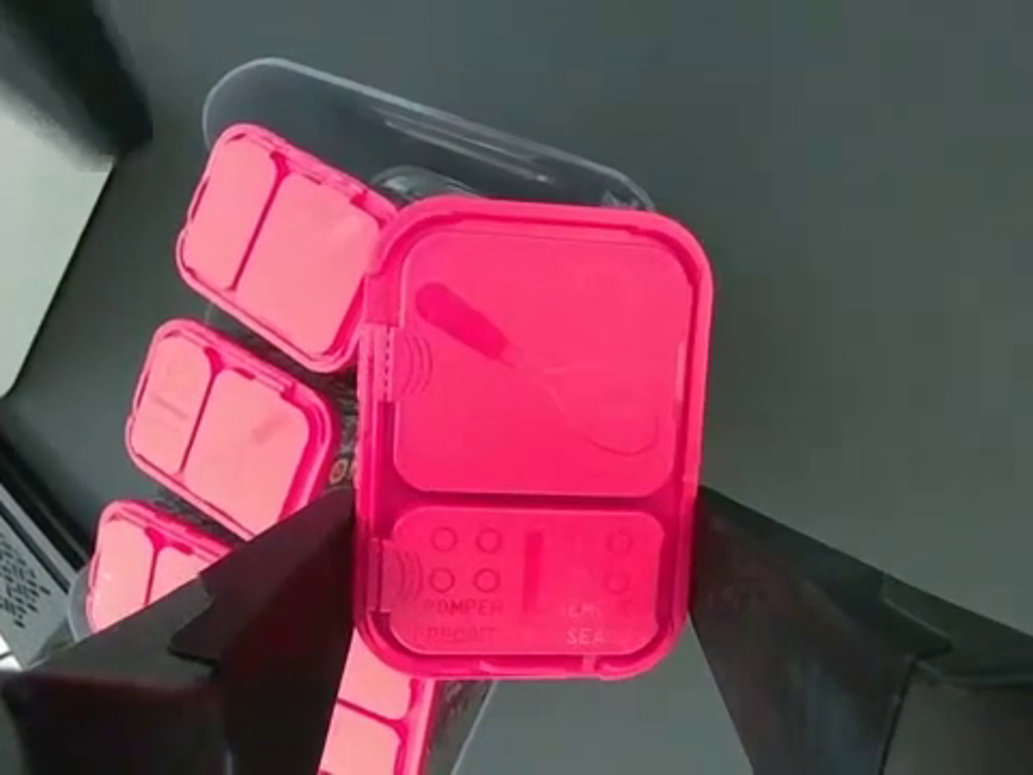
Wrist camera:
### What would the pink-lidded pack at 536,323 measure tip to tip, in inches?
2.5 in

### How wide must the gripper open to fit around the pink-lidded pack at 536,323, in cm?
4.5 cm

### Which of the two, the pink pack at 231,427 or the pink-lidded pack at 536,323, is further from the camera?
The pink pack

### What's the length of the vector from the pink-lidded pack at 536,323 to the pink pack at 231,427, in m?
0.123 m

